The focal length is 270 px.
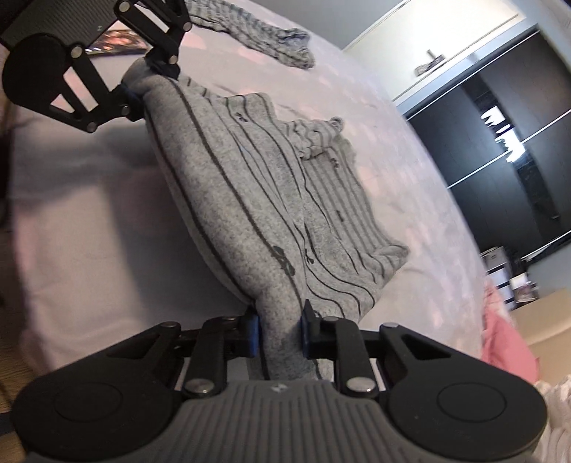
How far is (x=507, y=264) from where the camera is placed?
4.587 feet

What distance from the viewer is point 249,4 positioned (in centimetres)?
74.4

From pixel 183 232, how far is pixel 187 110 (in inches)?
4.41

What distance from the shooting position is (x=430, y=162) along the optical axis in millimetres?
1364

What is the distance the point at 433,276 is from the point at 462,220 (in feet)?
3.141

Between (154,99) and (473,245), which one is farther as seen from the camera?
(473,245)

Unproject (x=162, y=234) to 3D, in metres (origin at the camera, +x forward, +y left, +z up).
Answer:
(0.216, 0.103, -0.002)

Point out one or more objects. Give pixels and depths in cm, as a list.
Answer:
- shelf (506, 272): 135.6 cm

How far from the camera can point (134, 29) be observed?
0.120 metres

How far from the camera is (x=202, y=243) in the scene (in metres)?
0.130

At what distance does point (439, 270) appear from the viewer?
0.649 metres

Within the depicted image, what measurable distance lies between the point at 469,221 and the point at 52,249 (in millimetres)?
2612

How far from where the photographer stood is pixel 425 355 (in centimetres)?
7.1

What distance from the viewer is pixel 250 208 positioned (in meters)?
0.138

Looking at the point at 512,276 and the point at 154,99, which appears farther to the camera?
the point at 512,276

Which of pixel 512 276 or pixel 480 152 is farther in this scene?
pixel 480 152

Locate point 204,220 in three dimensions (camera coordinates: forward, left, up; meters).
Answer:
(0.128, 0.039, 0.005)

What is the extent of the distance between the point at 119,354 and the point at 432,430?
3.25 inches
